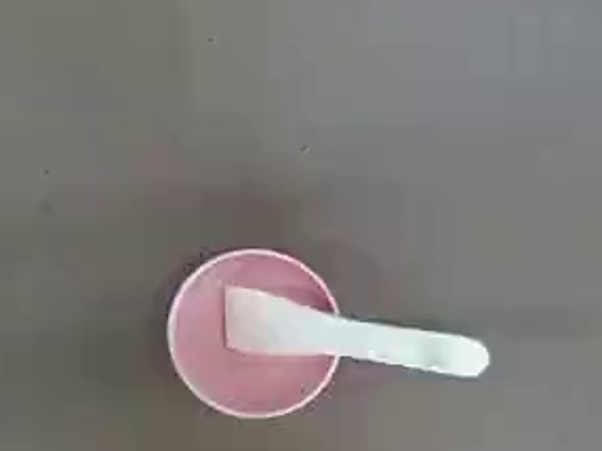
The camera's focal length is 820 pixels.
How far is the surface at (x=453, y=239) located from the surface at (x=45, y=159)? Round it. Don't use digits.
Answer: Thirty-one centimetres.
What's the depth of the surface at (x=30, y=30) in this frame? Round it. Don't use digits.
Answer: Sixty centimetres.
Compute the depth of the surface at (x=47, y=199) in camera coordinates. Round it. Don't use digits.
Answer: Sixty-one centimetres.
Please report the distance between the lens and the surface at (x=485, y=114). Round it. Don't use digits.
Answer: Fifty-nine centimetres.
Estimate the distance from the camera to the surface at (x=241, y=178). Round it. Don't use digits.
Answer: Sixty centimetres.
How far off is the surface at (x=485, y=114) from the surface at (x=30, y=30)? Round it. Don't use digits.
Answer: Thirty-four centimetres.
